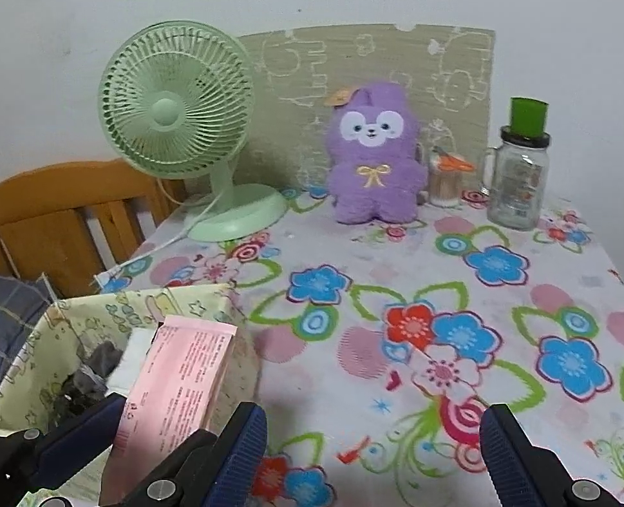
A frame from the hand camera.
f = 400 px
The point at <109, 200> sits 0.773 m from the camera.
The point at <399, 185> lies at roughly 0.546 m from the camera.
The point at <139, 347> sits 0.290 m from the camera.
The camera sees the point at <54, 339> at a depth of 0.317 m.
From where the picture was taken, the point at <76, 165> is about 0.746 m away.
The distance from the camera to the point at <355, 389> comes out to 0.326 m.
Looking through the camera, the point at <261, 145> is about 0.702 m away.
